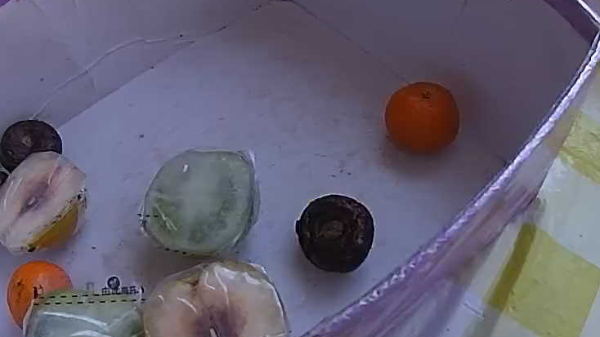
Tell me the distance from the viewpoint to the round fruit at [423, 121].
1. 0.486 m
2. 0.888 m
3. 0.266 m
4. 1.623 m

3. 0.266 m

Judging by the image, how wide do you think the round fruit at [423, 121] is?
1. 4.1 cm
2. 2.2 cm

1. 4.1 cm

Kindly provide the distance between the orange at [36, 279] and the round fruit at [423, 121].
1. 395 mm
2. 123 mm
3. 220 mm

3. 220 mm

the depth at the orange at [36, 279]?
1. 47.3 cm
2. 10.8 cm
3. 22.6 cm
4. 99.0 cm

3. 22.6 cm

